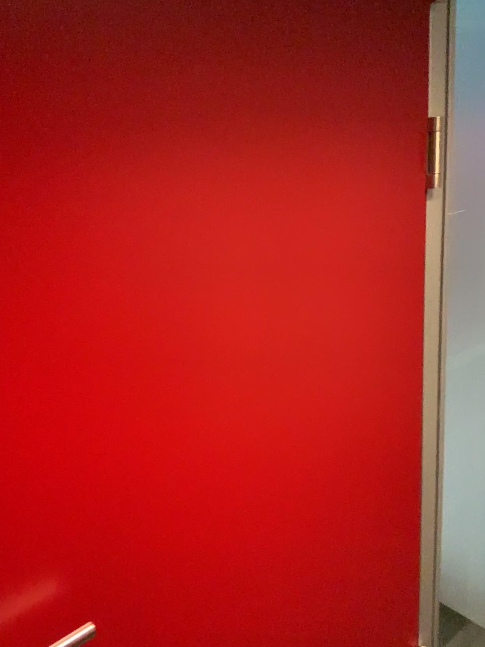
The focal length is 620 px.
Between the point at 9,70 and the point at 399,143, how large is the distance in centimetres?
66

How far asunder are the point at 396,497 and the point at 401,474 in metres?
0.05

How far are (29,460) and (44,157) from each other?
1.13 feet

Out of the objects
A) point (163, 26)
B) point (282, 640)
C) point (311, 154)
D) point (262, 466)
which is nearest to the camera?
point (163, 26)

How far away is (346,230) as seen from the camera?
1.00 metres

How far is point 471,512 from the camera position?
1.92m

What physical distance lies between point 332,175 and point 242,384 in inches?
13.8

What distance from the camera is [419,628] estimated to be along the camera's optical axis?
1424mm

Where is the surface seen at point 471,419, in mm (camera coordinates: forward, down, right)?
(1854, 284, 679)

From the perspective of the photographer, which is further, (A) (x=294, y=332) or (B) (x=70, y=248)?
(A) (x=294, y=332)

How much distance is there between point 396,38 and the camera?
0.99 metres

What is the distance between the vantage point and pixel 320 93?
35.6 inches

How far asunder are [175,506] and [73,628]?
20 centimetres

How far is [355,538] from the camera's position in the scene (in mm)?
1185

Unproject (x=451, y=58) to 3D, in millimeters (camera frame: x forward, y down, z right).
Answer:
(1225, -527, 416)

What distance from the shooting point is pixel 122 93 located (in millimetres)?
701

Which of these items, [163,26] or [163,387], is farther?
[163,387]

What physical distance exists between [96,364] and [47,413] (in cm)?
8

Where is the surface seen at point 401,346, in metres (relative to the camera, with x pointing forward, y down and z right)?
(1.17, 0.04, 0.30)

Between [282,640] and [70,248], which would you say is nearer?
[70,248]

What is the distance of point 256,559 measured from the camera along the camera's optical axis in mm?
1013

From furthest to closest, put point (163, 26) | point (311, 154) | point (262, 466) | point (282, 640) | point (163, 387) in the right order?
point (282, 640), point (262, 466), point (311, 154), point (163, 387), point (163, 26)

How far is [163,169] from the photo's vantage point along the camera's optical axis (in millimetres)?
759
